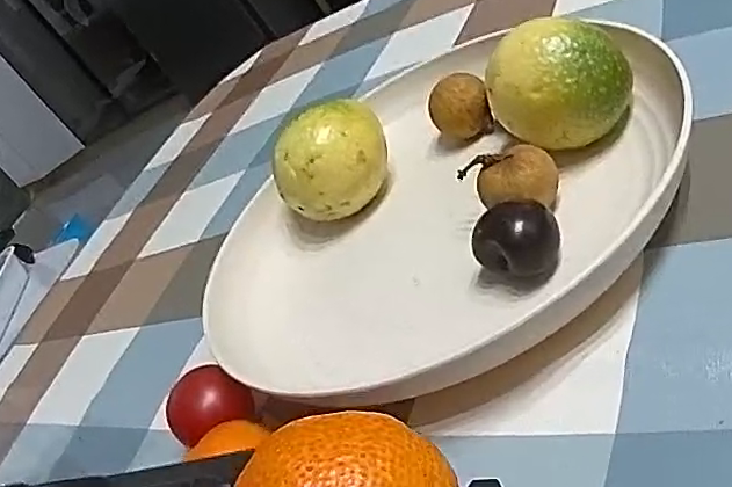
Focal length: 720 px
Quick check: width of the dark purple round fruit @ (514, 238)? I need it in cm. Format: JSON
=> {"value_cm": 2.7}
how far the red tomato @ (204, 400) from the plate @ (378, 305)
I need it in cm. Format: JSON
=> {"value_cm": 7.0}
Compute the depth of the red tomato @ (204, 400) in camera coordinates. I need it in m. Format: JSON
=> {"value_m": 0.237}
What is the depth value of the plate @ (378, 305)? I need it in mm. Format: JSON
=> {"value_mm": 255}
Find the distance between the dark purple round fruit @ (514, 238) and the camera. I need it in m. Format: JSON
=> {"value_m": 0.204}
